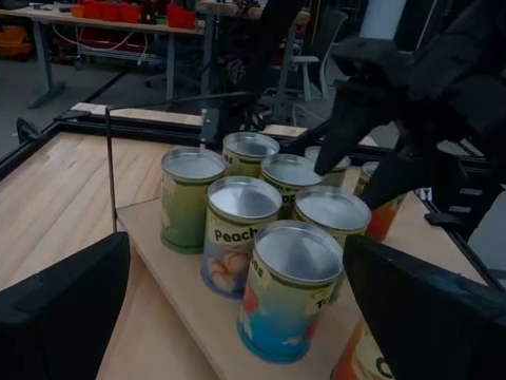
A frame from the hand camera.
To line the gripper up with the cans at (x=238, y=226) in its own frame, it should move 1.0 cm to the right and 7.2 cm down.
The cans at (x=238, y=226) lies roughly 18.4 cm from the fingertips.
